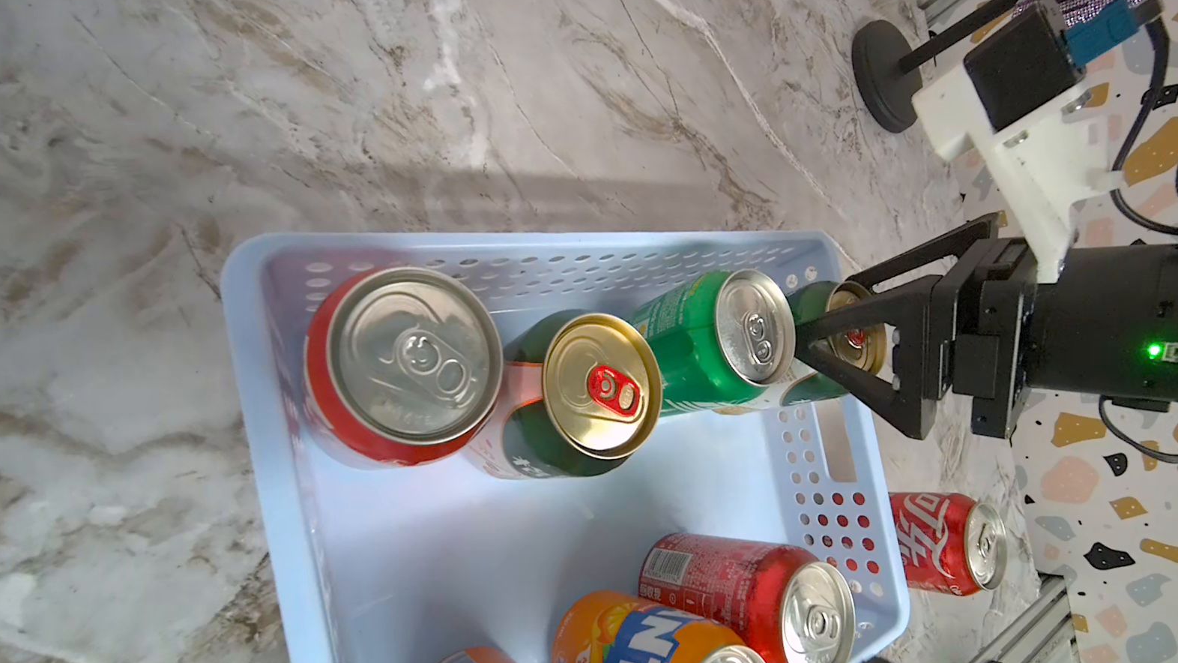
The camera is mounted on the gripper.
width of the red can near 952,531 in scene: 72 millimetres
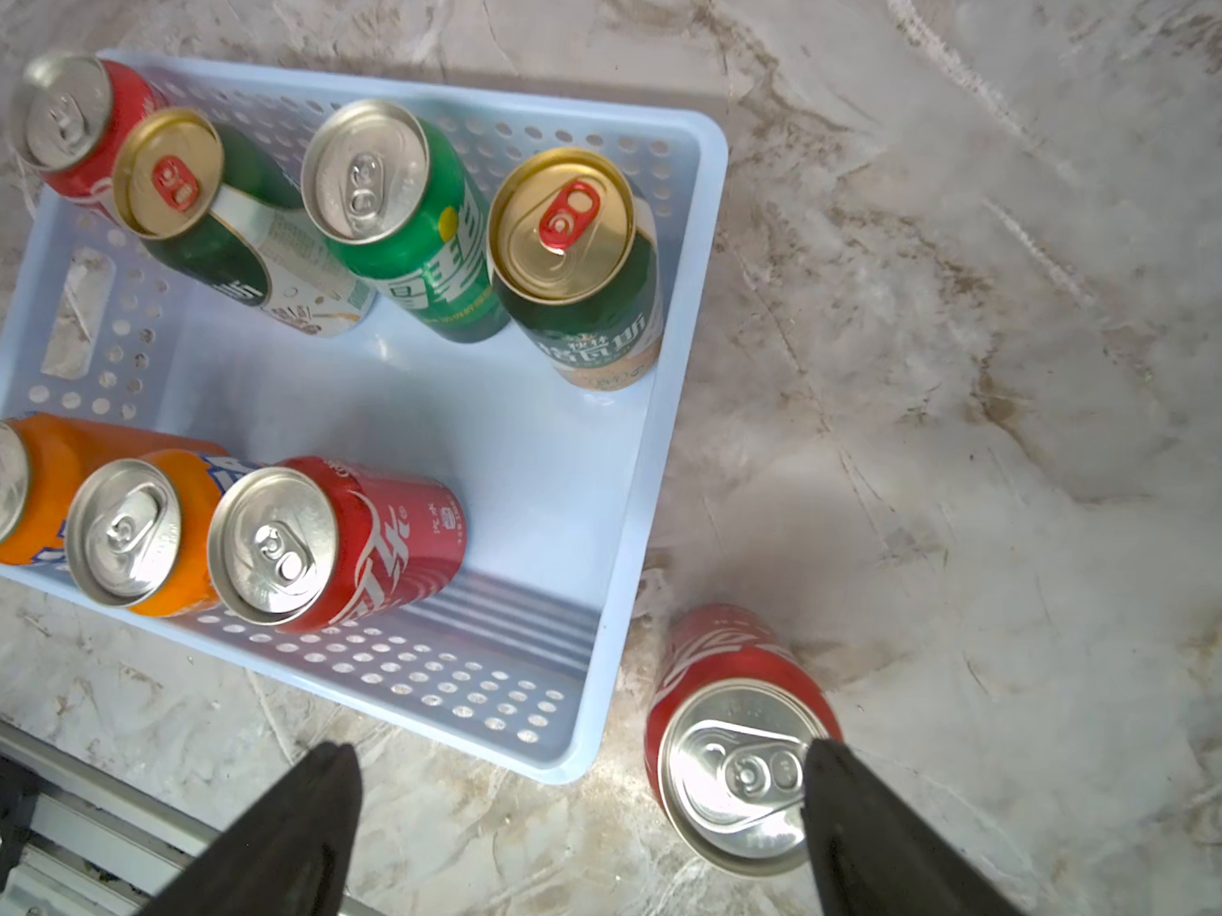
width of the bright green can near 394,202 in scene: 61 millimetres
